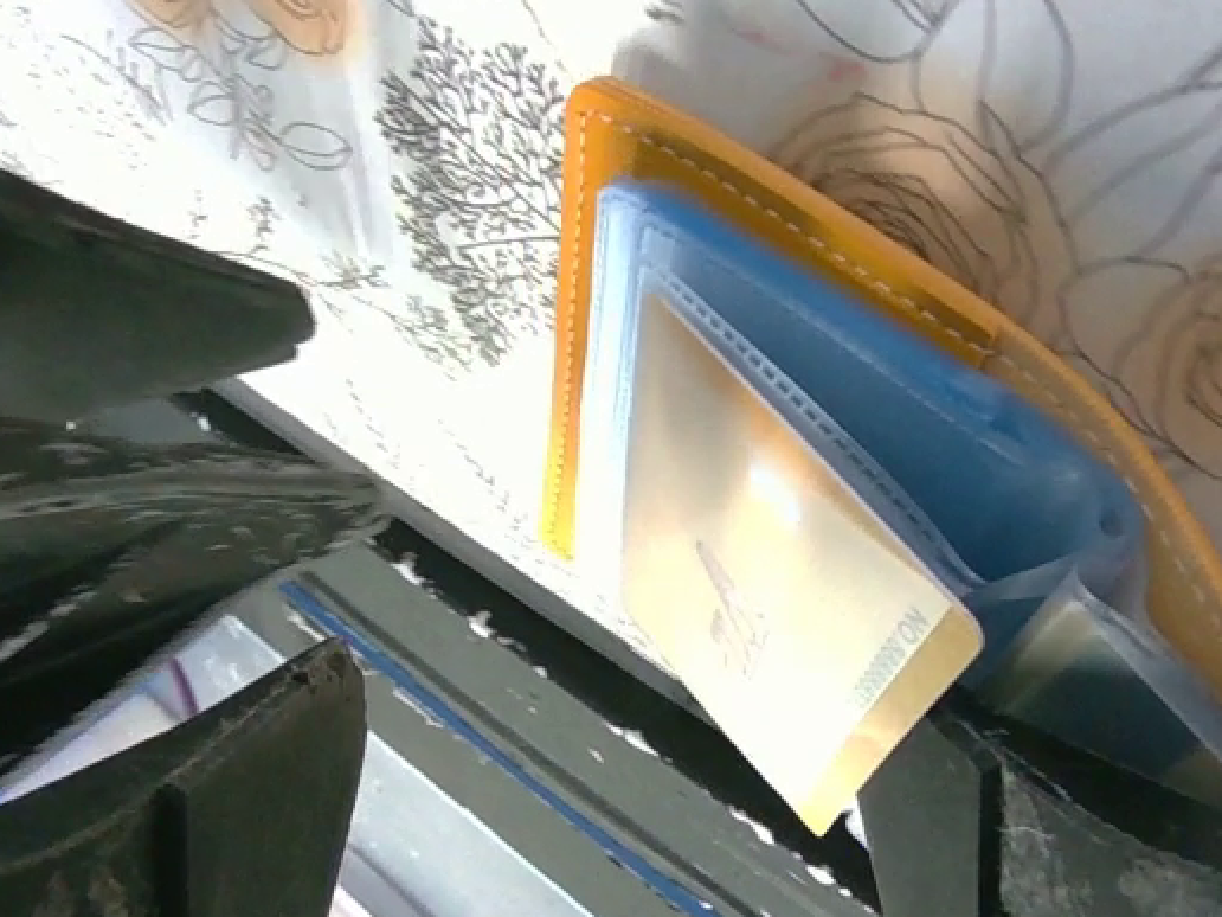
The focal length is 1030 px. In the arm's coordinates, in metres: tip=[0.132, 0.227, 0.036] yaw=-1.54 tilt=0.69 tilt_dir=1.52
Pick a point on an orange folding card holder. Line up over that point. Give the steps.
Orange folding card holder: at (631, 136)
Spot straight below the gripper: (648, 614)
Gap right in the image ≈ -0.015 m
Gap up in the image ≈ 0.065 m
Image right, in the arm's axes = (cos(yaw), sin(yaw)) = (cos(-1.54), sin(-1.54)) = (0.031, -1.000)
Image up, in the arm's axes = (-sin(yaw), cos(yaw)) = (1.000, 0.031)
Move = gap right · image right + gap up · image up = -0.015 · (0.031, -1.000) + 0.065 · (1.000, 0.031) = (0.065, 0.017) m
New position = tip + move = (0.132, 0.227) + (0.065, 0.017) = (0.197, 0.244) m
Length of the move = √(0.065² + 0.017²) = 0.067 m
Lined up to begin with (within 0.02 m)? 0.067 ≥ 0.02, so no
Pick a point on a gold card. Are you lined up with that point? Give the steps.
Gold card: at (811, 633)
Spot straight below the gripper: (648, 614)
Gap right in the image ≈ 0.029 m
Gap up in the image ≈ 0.026 m
Image right, in the arm's axes = (cos(yaw), sin(yaw)) = (cos(-1.54), sin(-1.54)) = (0.031, -1.000)
Image up, in the arm's axes = (-sin(yaw), cos(yaw)) = (1.000, 0.031)
Move = gap right · image right + gap up · image up = 0.029 · (0.031, -1.000) + 0.026 · (1.000, 0.031) = (0.027, -0.028) m
New position = tip + move = (0.132, 0.227) + (0.027, -0.028) = (0.159, 0.199) m
Length of the move = √(0.027² + (-0.028)²) = 0.039 m
Lined up (within 0.02 m)? 0.039 ≥ 0.02, so no
